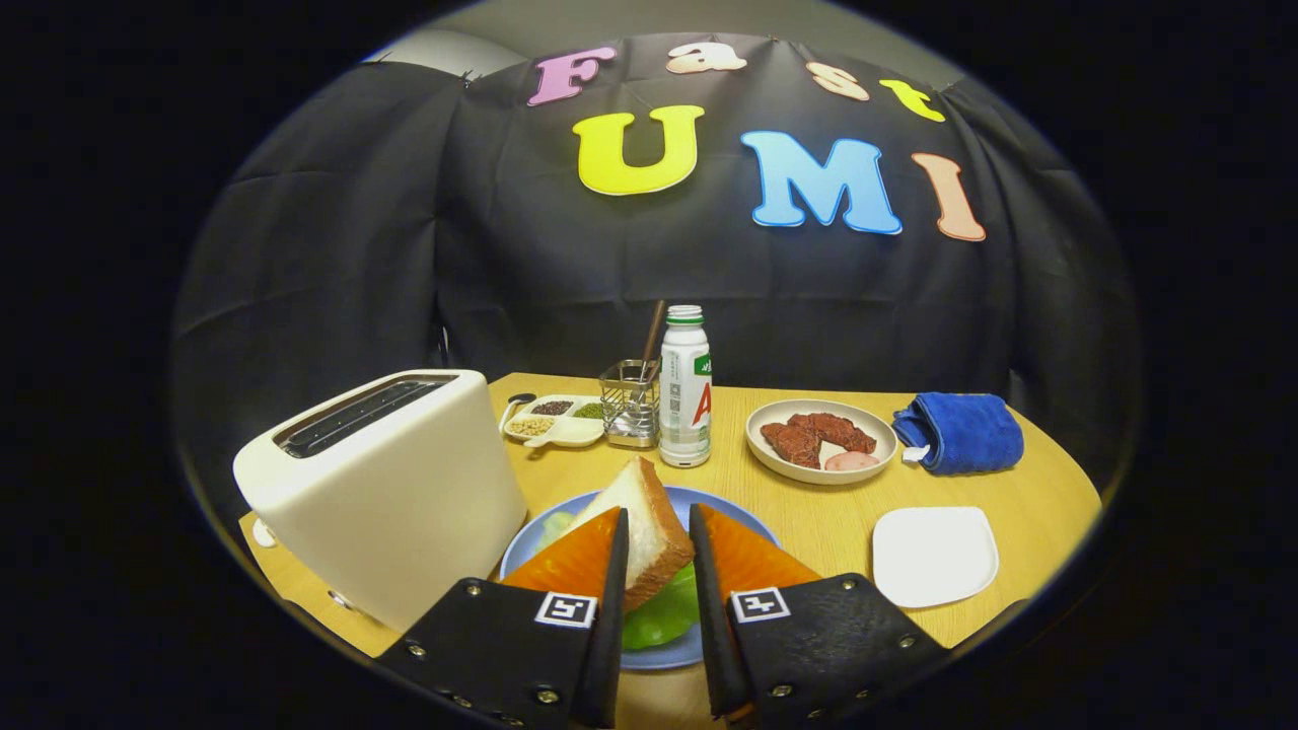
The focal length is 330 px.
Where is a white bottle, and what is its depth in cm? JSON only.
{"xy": [687, 358], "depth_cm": 35.4}
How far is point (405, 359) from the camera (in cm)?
70.2
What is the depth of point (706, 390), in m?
0.372
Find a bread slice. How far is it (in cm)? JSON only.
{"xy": [660, 554], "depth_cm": 10.3}
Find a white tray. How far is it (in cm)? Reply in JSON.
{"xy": [574, 432], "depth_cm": 47.2}
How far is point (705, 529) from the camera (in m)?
0.117
